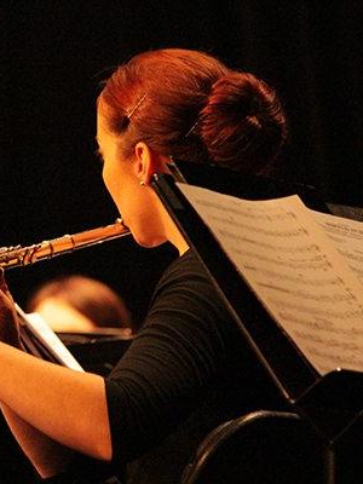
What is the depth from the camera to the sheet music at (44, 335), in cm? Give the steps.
Opposite edges: (15, 303), (74, 370)
Actual size across the line of sight ≈ 11.3 cm
Apparent size = √((74 − 15)² + (370 − 303)²) = 89 px
Focal length ≈ 5640 px
Depth = focal length × actual size / apparent size = 5640 × 11.3 / 89 = 716.1 cm
